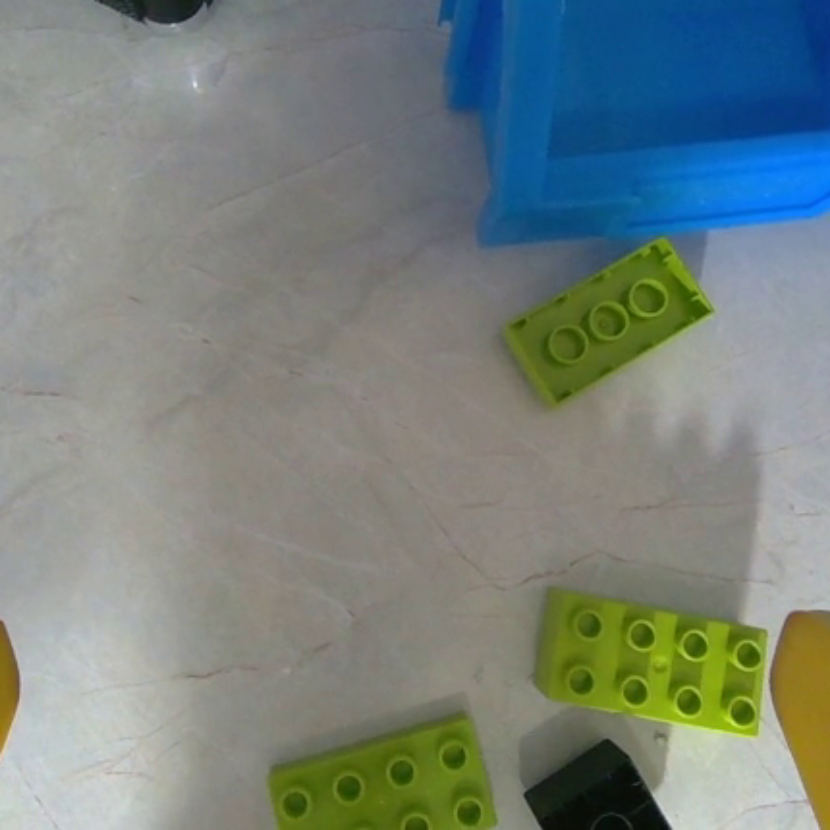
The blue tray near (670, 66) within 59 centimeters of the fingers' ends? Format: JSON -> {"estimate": true}
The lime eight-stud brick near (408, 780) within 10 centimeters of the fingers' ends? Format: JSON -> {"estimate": false}
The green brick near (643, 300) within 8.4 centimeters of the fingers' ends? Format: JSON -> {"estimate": false}
